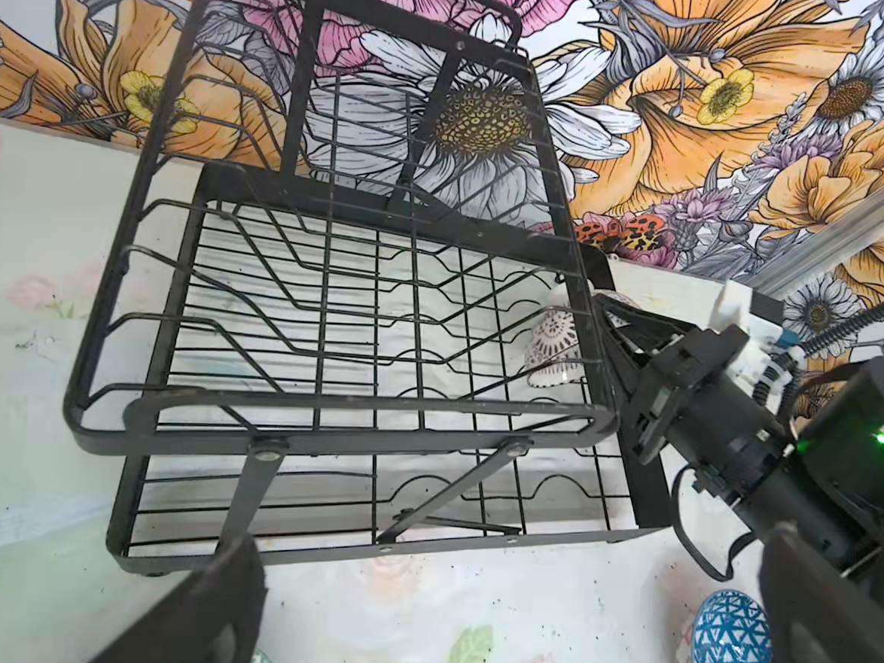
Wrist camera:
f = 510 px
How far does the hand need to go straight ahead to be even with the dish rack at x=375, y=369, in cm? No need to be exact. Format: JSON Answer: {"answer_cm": 30}
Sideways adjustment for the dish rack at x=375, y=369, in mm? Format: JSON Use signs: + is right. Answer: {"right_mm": -116}
